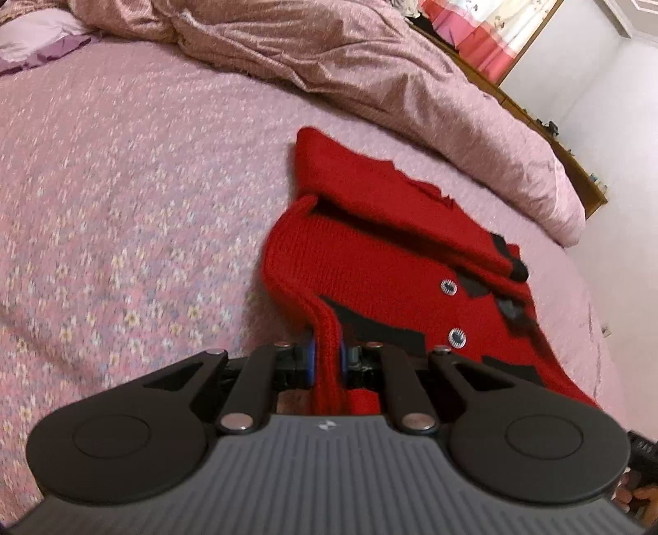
Depth order question: does the point at (577, 174) come after the point at (248, 346) going away from the camera?
a) Yes b) No
Answer: a)
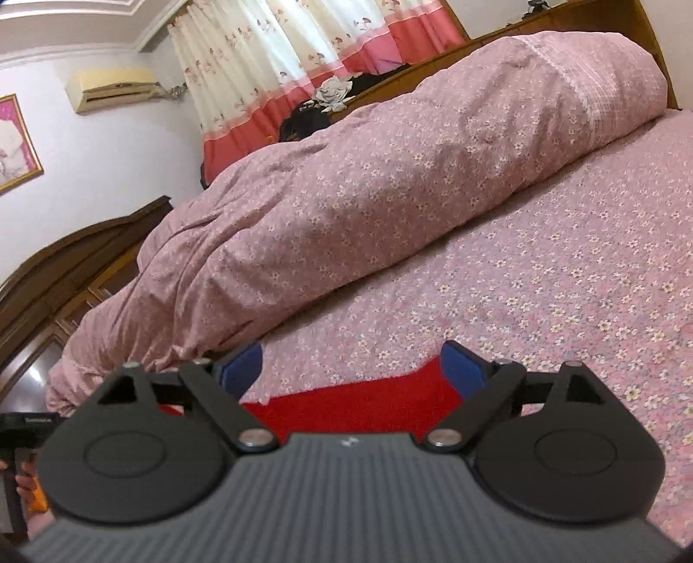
Depth order question: does the point at (363, 84) come after the point at (591, 265) going away from the camera?
a) Yes b) No
Answer: a)
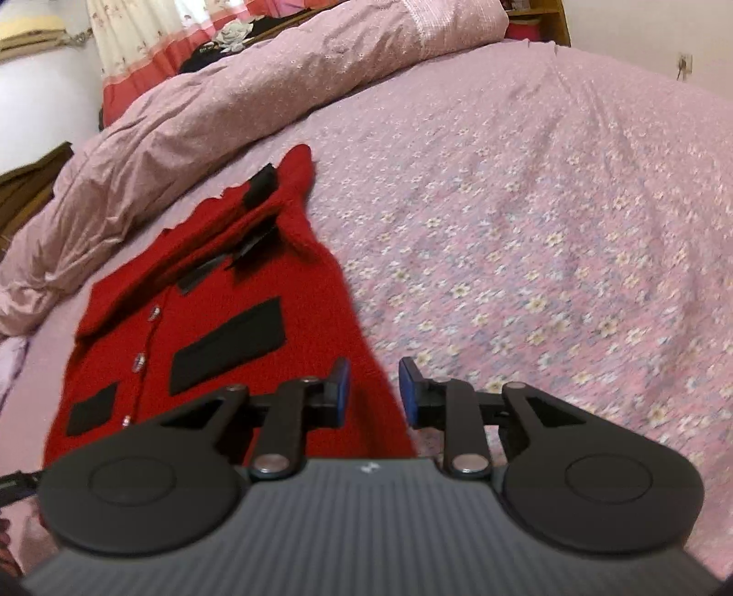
Depth order question: does the point at (452, 201) come after the point at (528, 44) going away from the camera?
a) No b) Yes
Answer: a)
